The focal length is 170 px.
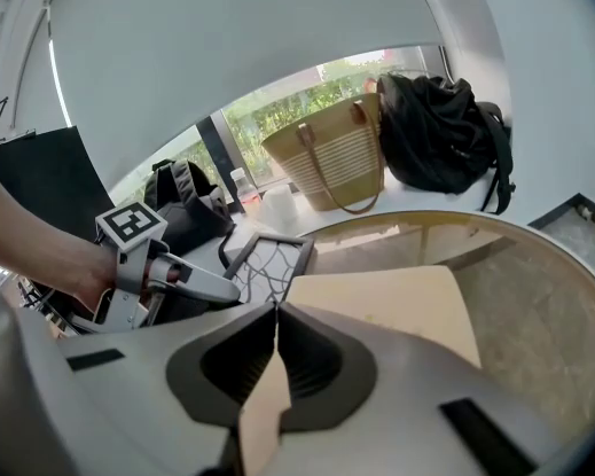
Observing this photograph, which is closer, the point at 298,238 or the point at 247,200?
the point at 298,238

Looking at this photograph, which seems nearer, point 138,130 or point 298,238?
point 298,238

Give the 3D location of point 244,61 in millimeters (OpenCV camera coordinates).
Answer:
(-149, -534, 352)

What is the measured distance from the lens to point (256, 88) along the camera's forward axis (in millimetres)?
409

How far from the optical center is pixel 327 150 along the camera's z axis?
40.1 cm

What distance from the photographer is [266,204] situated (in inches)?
19.96

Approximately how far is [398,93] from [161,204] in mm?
861

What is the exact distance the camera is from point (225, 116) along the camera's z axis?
25.60 inches

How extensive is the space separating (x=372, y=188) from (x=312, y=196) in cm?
17.2

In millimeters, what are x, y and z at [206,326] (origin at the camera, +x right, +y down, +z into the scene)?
(-41, 42, 71)

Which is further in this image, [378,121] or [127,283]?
[378,121]

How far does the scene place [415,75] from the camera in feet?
1.74

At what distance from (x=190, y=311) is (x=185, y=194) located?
510 mm

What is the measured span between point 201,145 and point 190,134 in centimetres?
8.1

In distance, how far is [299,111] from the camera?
0.66 meters

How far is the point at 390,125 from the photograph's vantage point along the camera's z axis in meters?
0.32

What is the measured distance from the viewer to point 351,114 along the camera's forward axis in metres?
0.35

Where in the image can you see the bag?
(393, 306)
